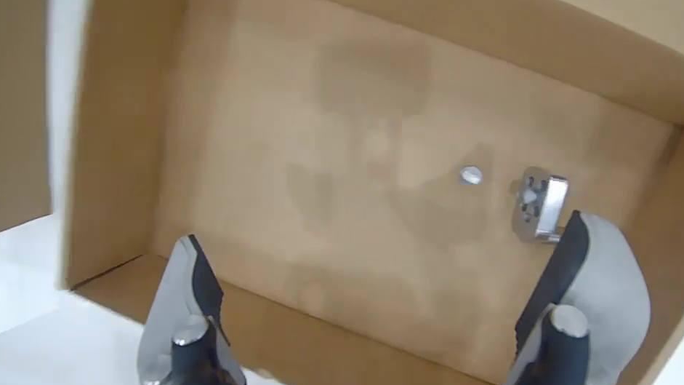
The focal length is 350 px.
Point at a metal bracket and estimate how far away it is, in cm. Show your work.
Location: (540, 204)
Edge pixels: (532, 242), (546, 172)
Apparent size = √((546 - 532)² + (242 - 172)²) = 71 px
Physical size ≈ 4.1 cm
Distance from the camera = focal length × physical size / apparent size = 350 × 4.1 / 71 = 20.2 cm
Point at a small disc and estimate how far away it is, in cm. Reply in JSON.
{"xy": [470, 175], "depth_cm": 21.4}
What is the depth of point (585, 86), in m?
0.194
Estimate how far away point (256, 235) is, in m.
0.240
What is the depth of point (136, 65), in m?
0.183
